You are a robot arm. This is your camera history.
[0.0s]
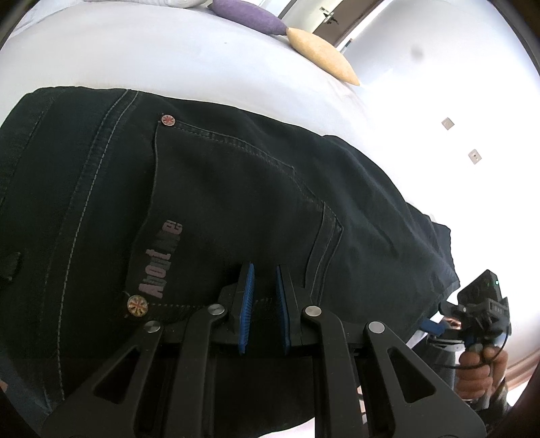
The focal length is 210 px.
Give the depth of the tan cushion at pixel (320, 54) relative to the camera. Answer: 59.7cm.
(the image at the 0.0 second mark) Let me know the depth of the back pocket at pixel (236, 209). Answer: 12.6cm.
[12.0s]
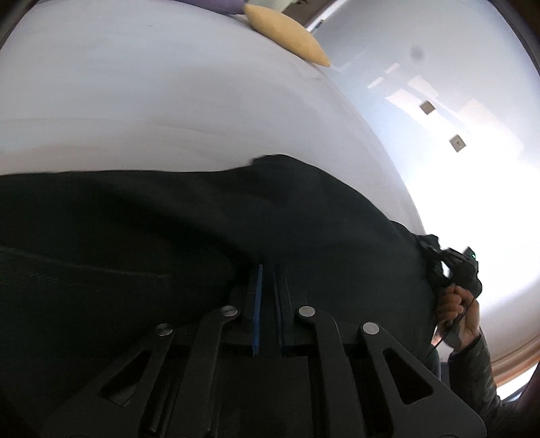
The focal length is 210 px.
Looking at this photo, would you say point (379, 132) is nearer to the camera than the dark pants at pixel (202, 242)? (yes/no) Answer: No.
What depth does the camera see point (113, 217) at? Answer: 9.9cm.
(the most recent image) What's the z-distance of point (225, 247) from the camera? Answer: 12.1cm.
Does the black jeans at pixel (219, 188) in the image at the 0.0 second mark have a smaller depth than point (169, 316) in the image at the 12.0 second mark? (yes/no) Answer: No.
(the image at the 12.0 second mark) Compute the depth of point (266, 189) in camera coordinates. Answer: 15.5cm.
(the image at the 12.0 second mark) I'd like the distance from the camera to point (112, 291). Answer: 8.6cm.
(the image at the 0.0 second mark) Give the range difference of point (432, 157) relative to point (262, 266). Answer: 90.7cm.
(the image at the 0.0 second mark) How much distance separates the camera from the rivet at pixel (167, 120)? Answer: 12.6cm.
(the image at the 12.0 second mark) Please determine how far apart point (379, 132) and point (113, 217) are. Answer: 162.8cm.
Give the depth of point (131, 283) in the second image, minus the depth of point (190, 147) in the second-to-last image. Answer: -3.3cm.
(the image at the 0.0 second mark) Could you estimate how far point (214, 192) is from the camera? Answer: 12.4cm.
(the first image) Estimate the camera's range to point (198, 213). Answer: 11.4cm.
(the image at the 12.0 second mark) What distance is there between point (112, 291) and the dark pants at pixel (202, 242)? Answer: 6.1cm.
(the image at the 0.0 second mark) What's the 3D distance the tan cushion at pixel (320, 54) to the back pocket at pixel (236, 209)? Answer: 82.8cm.
